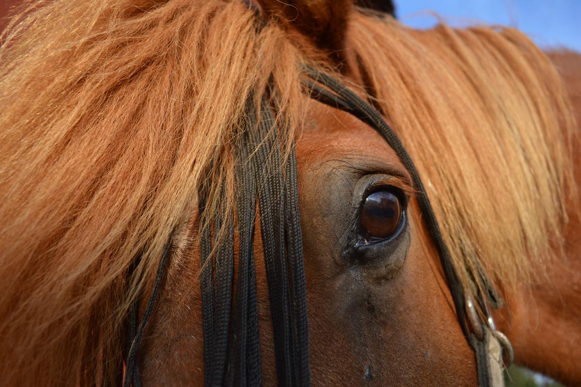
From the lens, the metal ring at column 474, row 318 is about 345 millimetres away.
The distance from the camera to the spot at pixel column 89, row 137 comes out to 278 millimetres.
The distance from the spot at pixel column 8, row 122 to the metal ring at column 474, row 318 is 303 millimetres.
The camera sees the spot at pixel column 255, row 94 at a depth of 327 millimetres.
